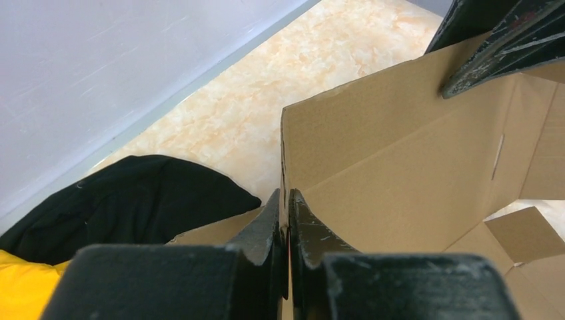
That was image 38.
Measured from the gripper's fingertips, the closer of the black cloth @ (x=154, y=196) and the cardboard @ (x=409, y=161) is the cardboard.
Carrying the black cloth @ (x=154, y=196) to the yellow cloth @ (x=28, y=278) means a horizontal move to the left in the frame.
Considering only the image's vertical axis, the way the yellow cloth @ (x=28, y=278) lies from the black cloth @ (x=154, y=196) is down.
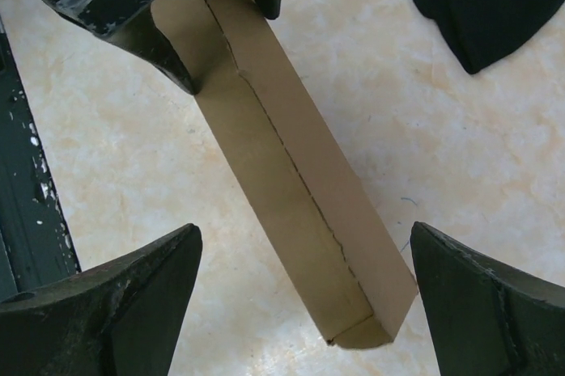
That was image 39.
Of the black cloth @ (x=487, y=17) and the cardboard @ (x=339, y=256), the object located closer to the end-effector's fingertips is the cardboard.
